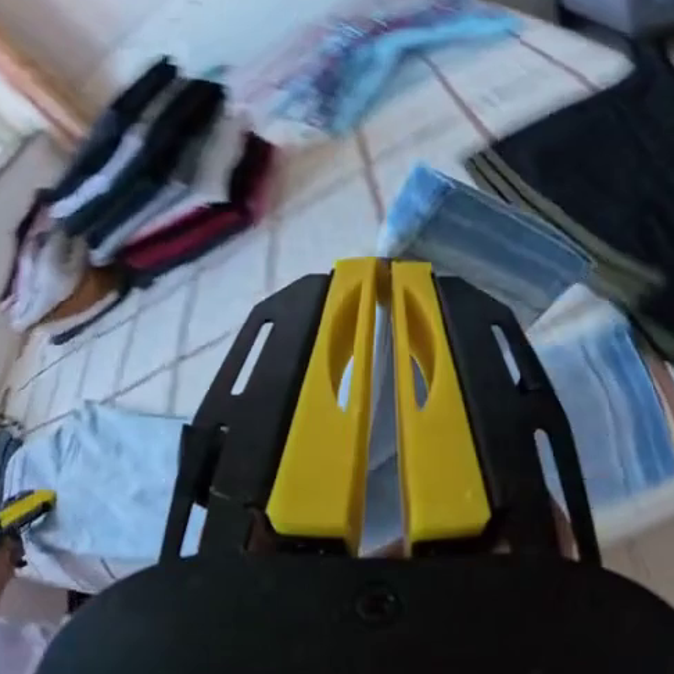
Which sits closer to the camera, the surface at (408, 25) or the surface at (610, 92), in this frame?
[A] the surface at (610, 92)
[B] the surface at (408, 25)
A
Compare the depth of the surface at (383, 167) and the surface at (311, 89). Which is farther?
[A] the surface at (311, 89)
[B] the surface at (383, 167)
A
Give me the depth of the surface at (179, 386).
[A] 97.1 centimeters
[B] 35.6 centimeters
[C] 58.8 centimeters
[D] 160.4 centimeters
C
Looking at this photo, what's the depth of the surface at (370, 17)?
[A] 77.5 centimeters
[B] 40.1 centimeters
A
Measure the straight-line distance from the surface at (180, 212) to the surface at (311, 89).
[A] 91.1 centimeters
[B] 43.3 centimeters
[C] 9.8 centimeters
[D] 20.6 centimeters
B
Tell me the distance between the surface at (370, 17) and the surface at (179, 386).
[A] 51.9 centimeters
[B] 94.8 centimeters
B
